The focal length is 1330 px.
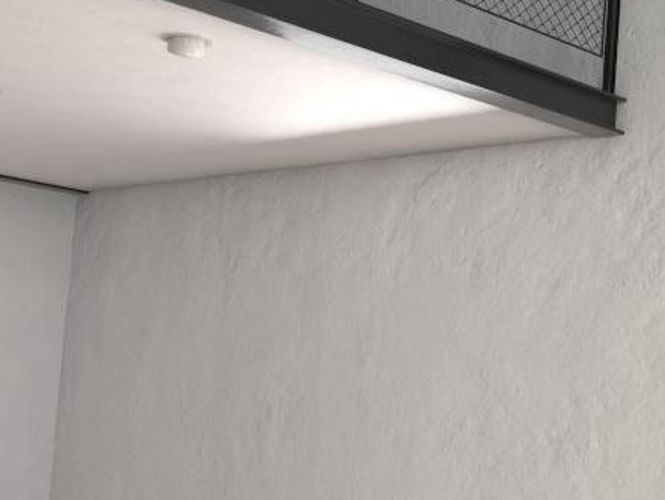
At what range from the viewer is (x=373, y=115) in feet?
18.2

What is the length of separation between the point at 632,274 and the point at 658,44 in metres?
0.94

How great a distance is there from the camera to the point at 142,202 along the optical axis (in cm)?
798

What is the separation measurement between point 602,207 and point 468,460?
1.26m

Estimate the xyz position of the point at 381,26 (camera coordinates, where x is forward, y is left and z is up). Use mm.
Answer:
(4599, -167, 759)

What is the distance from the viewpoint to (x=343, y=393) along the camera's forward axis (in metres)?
6.49

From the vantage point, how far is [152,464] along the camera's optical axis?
7567 millimetres

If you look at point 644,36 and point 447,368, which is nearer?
point 644,36

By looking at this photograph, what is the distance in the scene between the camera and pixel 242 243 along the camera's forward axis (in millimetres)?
7226

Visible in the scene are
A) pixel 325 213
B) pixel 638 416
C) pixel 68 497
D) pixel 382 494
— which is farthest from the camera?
pixel 68 497

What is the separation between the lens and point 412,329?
244 inches

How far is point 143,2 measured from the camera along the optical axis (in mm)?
4203

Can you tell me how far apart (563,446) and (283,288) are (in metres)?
1.98

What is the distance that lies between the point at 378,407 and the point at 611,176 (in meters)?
1.61

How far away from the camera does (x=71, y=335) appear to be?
8372 millimetres

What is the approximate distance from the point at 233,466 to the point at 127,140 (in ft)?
5.92

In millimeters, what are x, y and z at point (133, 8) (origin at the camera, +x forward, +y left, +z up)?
(4278, 630, 761)

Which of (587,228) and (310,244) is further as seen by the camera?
(310,244)

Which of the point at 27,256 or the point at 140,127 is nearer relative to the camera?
the point at 140,127

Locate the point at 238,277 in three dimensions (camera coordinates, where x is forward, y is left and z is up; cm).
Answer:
(721, 51, -15)

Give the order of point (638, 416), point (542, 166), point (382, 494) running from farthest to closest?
point (382, 494) > point (542, 166) > point (638, 416)

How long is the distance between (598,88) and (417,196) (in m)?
1.08

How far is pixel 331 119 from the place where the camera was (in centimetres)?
570
